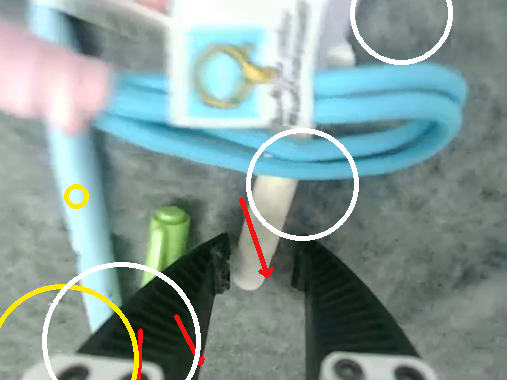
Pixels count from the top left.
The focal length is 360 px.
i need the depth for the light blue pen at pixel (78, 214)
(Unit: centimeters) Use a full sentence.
The camera sees the light blue pen at pixel (78, 214) at a depth of 11.7 cm.

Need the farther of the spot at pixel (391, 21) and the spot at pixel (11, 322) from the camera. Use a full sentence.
Between the spot at pixel (391, 21) and the spot at pixel (11, 322), the greater distance from the camera belongs to the spot at pixel (11, 322).

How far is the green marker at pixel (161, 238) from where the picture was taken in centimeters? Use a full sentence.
Judging by eye, the green marker at pixel (161, 238) is 11.6 cm from the camera.

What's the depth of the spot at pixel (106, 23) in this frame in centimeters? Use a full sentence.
The camera sees the spot at pixel (106, 23) at a depth of 10.2 cm.

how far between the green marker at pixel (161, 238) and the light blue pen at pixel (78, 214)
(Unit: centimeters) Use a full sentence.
As the crow flies, the green marker at pixel (161, 238) to the light blue pen at pixel (78, 214) is 2.7 cm.

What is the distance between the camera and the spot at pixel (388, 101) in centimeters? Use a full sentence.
The depth at the spot at pixel (388, 101) is 8.8 cm.

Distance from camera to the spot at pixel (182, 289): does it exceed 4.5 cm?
yes

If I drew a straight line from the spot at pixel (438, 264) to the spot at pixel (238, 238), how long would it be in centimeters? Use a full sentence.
The direct distance between the spot at pixel (438, 264) and the spot at pixel (238, 238) works out to 7.1 cm.

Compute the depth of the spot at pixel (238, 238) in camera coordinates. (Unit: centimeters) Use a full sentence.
The range from the camera to the spot at pixel (238, 238) is 12.6 cm.

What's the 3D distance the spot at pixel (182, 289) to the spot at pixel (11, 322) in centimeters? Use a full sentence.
Measured in 3D, the distance from the spot at pixel (182, 289) to the spot at pixel (11, 322) is 8.1 cm.

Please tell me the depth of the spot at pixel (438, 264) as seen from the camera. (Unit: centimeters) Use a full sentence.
The distance from the camera to the spot at pixel (438, 264) is 12.7 cm.

